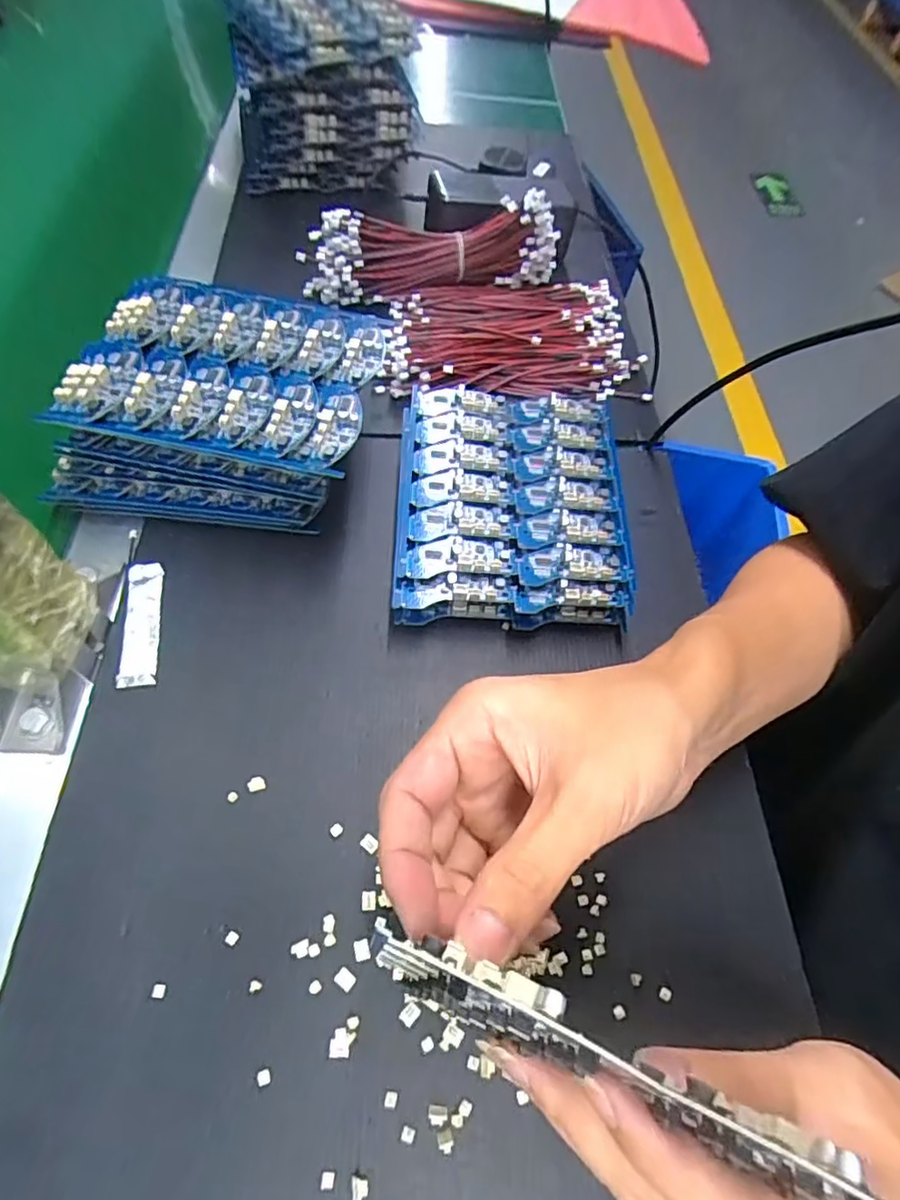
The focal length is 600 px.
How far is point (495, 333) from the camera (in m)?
0.481
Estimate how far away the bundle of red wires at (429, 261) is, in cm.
49.6
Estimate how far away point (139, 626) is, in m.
0.346
